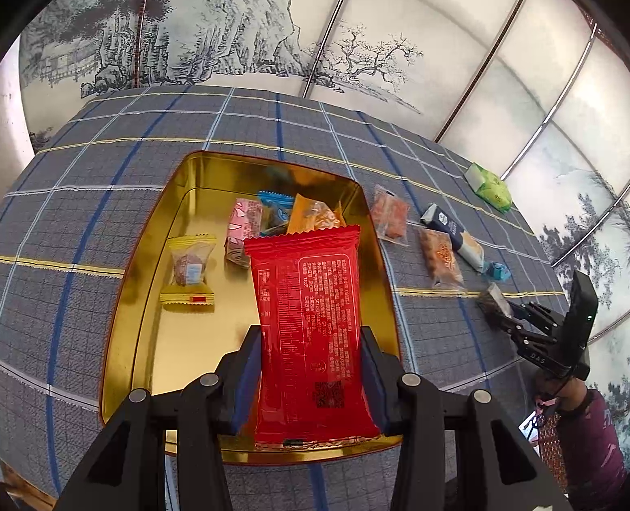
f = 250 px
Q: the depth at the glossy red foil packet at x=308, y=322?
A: 11.2 cm.
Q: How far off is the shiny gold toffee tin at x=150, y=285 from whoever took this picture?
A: 16.1 cm.
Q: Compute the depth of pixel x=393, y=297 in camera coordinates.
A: 24.0 cm.
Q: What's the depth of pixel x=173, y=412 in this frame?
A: 6.0 cm.
